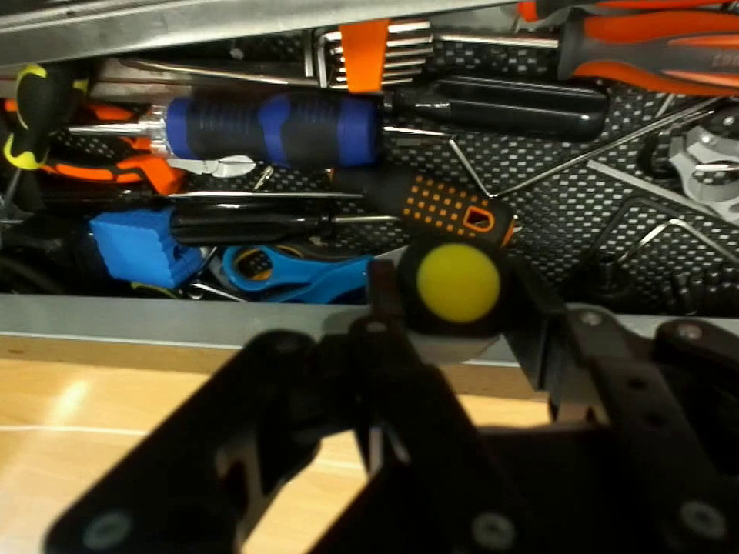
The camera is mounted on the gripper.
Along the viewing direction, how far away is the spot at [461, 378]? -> approximately 24.1 centimetres
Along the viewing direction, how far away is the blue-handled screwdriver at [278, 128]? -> approximately 34.8 centimetres
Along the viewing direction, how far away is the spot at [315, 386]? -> approximately 11.5 centimetres
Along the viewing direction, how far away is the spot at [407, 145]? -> approximately 36.9 centimetres
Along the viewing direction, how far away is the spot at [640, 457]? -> approximately 7.7 centimetres
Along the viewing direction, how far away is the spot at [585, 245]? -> approximately 38.0 centimetres
